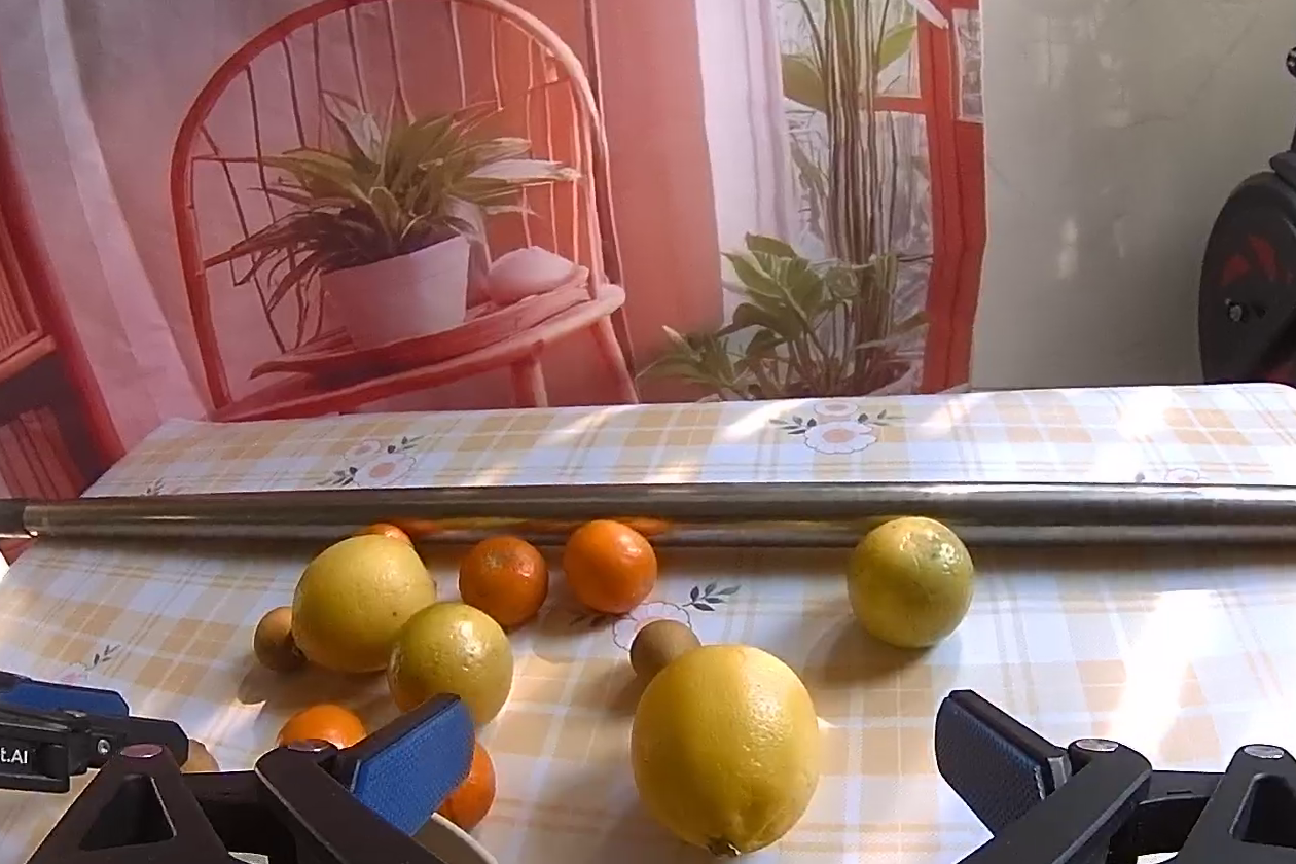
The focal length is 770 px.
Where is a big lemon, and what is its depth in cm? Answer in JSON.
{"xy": [725, 748], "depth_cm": 19.4}
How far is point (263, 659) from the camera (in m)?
0.29
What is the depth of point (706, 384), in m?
0.86
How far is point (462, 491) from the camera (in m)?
0.35
